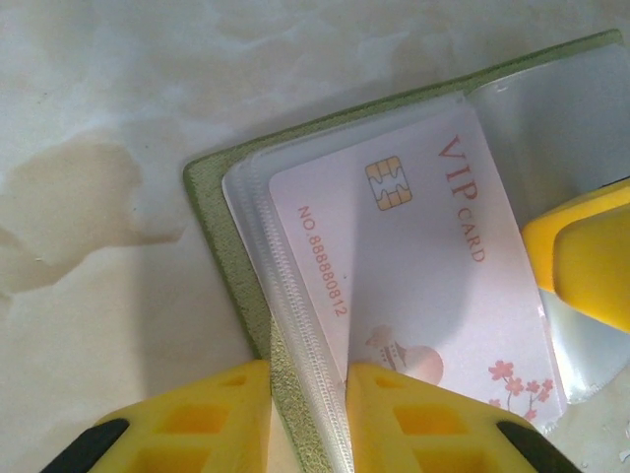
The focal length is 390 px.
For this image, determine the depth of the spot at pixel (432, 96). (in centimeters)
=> 12.2
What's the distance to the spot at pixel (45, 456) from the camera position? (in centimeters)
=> 7.8
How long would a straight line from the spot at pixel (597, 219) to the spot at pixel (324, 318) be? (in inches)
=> 2.3
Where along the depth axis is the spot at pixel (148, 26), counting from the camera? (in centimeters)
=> 9.1
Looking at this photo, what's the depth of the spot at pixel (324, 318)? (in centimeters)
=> 9.2
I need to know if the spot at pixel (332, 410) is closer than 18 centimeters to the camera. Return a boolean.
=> true
